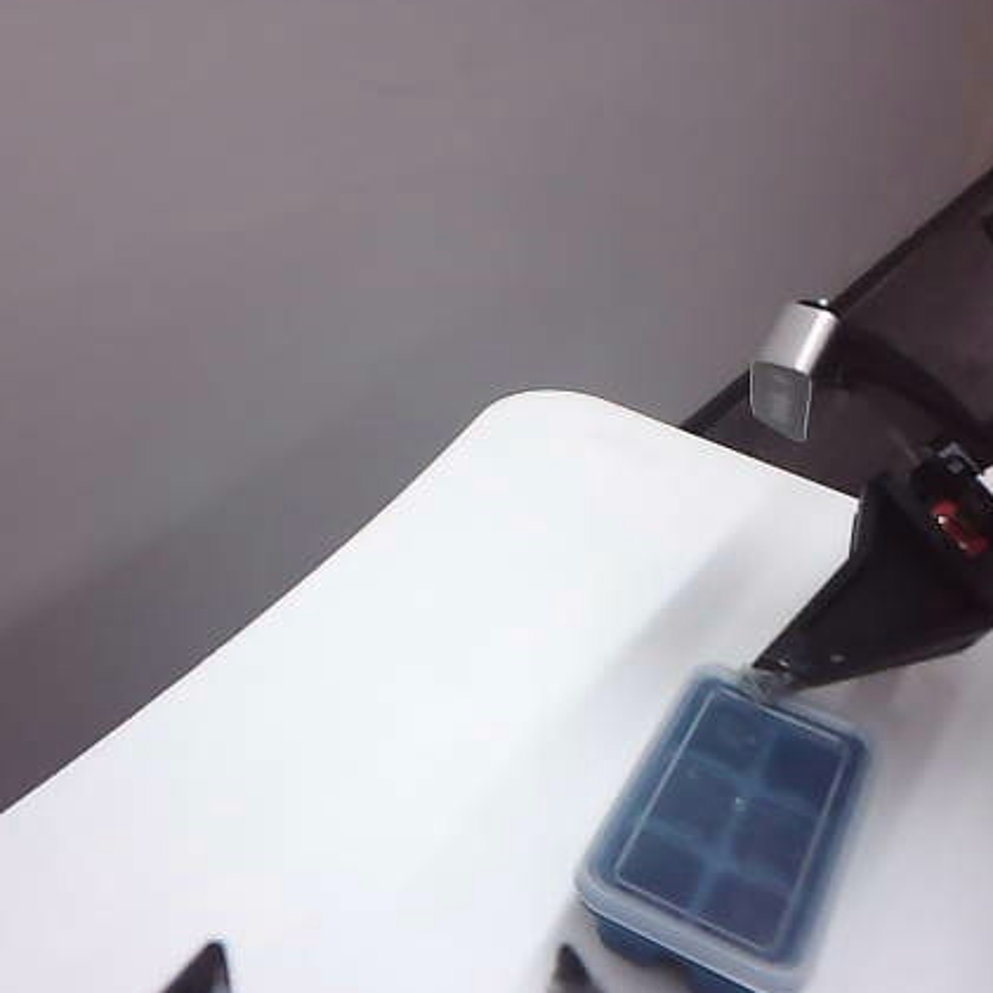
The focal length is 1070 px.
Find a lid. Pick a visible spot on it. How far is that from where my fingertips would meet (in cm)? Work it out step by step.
Where the fingertips would meet: at (386, 984), depth ~ 9.5 cm
Lid: at (734, 800), depth ~ 34.0 cm
Forward = object depth - fingertip depth = 34.0 - 9.5 = 24.5 cm
Right of the fingertips ~ 8.6 cm
Down from the fingertips ~ 4.0 cm
Distance = sqrt(forward**2 + right**2 + down**2) = sqrt(24.5**2 + 8.6**2 + 4.0**2) = 26.3 cm
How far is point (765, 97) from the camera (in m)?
1.507
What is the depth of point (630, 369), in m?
1.551
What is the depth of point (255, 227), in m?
0.817
